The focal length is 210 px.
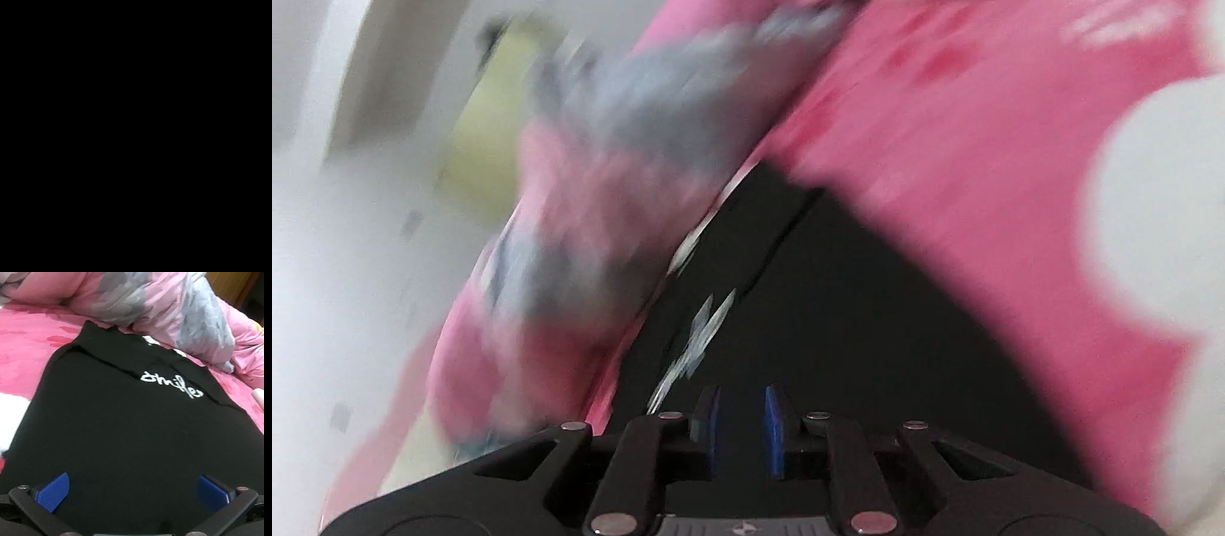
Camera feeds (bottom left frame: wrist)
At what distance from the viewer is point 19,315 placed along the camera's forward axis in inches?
15.70

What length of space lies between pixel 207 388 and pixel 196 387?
0.035m

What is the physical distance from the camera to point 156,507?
0.539ft

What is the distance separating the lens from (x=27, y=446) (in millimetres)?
153

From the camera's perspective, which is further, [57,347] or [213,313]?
[213,313]

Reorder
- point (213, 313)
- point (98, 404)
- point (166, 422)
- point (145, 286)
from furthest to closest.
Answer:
point (213, 313), point (145, 286), point (166, 422), point (98, 404)

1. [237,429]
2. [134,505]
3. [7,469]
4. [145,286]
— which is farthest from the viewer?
[145,286]

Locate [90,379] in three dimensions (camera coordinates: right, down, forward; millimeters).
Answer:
(-58, -34, 291)

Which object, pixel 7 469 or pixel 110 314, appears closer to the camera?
pixel 7 469

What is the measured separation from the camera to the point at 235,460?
285mm

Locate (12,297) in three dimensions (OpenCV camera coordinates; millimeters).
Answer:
(-310, -289, 442)

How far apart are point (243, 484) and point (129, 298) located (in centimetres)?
48.7

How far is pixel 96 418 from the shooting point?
0.737ft

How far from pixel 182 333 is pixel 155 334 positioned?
9.3cm

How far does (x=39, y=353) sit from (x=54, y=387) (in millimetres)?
96

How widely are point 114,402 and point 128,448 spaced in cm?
7.8

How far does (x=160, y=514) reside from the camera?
6.29 inches

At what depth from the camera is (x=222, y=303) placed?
2.468 ft

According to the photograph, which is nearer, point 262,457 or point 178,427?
point 178,427

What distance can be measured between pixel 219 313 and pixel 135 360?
44.8 centimetres

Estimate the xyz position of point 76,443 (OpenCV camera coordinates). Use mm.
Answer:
(-49, 35, 181)

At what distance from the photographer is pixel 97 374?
31.3 cm

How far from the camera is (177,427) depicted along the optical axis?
287mm
